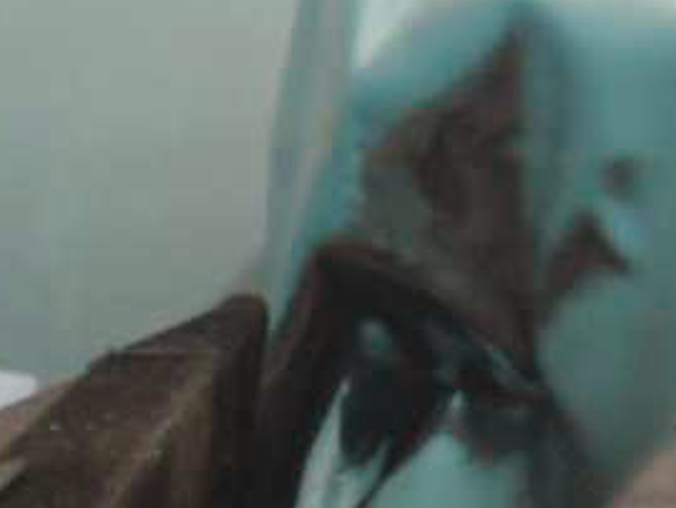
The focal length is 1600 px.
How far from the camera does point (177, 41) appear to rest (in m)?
0.187

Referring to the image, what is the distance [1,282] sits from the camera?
0.166 meters

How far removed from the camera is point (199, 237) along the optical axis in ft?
0.566

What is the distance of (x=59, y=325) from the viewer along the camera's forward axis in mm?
164

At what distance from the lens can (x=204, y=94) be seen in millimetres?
183

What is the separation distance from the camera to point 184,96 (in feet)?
0.599

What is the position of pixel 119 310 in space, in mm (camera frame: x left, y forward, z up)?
(22, 166, -6)

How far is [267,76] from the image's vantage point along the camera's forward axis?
0.186 meters

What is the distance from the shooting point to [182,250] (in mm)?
171

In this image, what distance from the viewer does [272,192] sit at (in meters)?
0.178
